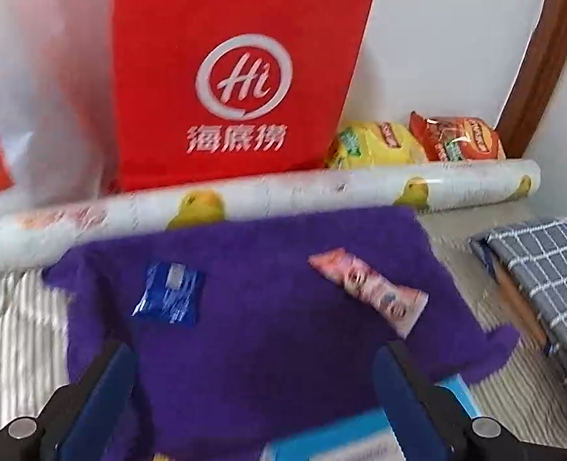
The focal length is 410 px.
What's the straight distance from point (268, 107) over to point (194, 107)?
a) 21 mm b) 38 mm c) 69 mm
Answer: c
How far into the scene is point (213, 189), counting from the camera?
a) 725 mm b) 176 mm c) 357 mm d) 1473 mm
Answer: c
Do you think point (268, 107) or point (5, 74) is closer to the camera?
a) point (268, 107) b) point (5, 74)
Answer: b
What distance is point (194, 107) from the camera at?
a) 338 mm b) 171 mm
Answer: a
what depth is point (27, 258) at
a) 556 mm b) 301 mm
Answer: b
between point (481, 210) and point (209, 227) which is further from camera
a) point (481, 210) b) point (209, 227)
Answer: a
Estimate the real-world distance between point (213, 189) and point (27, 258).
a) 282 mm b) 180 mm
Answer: b
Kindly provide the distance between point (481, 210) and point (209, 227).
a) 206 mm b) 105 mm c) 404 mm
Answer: c
